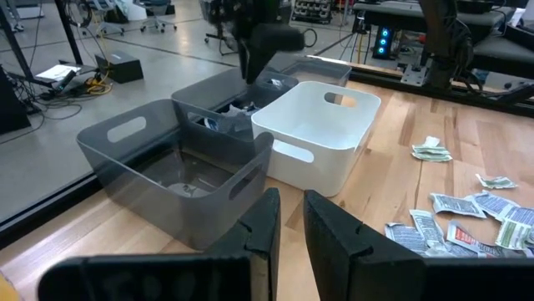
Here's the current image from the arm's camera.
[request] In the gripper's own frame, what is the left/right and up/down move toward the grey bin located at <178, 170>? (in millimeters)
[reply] To line the gripper up with the grey bin located at <178, 170> in its own frame, it should move 145 millimeters left and 106 millimeters down.
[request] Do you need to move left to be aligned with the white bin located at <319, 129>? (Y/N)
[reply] N.
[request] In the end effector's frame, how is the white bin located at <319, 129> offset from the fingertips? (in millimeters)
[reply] The gripper should go 84 millimeters right, 76 millimeters down and 397 millimeters forward.
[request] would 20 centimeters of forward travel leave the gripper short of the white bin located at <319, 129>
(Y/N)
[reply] Y.
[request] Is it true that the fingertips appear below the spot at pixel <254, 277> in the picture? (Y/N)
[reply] N.
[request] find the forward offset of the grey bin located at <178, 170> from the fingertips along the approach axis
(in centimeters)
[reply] Close to 27.1 centimeters.
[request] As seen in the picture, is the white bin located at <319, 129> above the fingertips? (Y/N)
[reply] Y.
